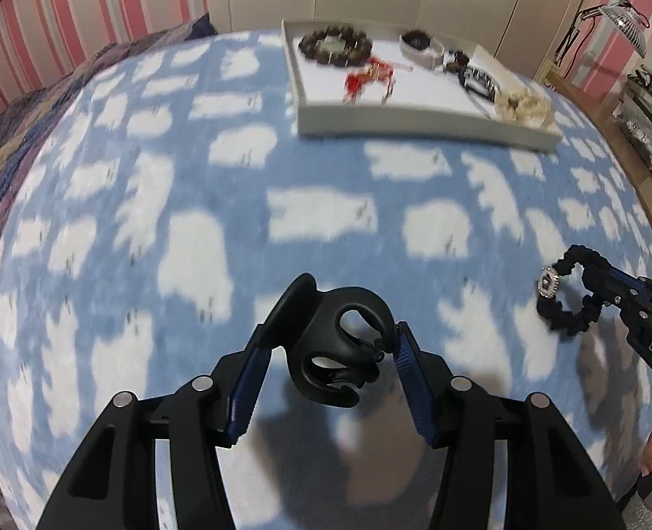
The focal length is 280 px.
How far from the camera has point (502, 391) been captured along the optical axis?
0.485ft

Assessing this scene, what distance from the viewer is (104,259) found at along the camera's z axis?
0.160 metres

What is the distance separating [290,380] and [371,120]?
20.1 centimetres

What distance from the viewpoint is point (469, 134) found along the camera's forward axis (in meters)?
0.230

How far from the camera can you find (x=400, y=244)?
0.607ft

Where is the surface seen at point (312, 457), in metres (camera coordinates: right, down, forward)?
(-0.008, 0.106, 0.129)

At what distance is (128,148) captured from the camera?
203mm

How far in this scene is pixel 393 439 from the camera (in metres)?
0.136

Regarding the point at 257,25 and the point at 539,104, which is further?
the point at 257,25

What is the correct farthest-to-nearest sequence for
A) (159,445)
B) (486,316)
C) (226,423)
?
(486,316) → (159,445) → (226,423)

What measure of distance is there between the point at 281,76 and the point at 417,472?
366 mm

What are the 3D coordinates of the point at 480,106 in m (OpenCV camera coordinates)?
(0.194, -0.199, 0.275)

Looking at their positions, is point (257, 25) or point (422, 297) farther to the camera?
point (257, 25)

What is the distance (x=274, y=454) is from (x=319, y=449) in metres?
0.025

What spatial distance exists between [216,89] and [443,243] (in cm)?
26.6

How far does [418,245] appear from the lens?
7.31 inches

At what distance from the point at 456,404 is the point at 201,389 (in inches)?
2.91

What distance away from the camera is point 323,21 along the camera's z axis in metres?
0.283

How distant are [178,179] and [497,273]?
0.253 meters

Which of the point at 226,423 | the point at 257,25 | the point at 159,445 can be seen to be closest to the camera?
the point at 226,423

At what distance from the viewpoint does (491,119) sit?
211 mm

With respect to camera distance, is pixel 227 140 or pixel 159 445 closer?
pixel 159 445

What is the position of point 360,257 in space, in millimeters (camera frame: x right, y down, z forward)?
(22, -5, 179)
